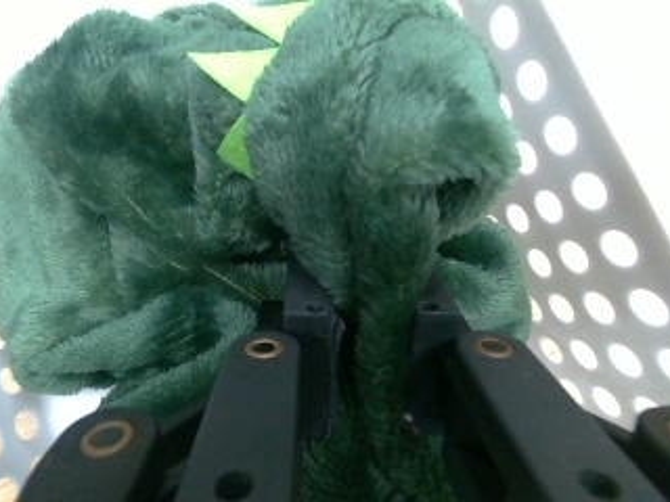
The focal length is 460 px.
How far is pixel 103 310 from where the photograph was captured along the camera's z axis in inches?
3.90

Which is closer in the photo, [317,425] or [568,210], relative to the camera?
[317,425]

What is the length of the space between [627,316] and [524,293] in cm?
2.6

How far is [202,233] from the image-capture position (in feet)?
0.305

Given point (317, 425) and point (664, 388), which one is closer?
point (317, 425)

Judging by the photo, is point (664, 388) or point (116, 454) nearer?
point (116, 454)

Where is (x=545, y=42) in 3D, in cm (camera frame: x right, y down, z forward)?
(4.4, -4.4, 9.8)

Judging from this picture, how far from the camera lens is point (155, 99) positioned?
88 mm

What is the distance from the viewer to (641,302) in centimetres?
10.4

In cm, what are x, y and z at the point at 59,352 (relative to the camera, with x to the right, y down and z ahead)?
(-6.1, 2.2, 9.6)

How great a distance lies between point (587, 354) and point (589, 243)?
3.6 cm

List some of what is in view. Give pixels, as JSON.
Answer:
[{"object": "green plush", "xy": [281, 199]}]

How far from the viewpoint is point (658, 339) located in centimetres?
10.4

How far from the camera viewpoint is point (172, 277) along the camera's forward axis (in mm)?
98

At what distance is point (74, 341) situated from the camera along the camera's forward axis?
9.6 cm

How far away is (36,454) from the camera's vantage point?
12.7cm

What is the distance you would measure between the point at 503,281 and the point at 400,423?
37 mm

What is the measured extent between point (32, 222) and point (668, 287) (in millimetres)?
142
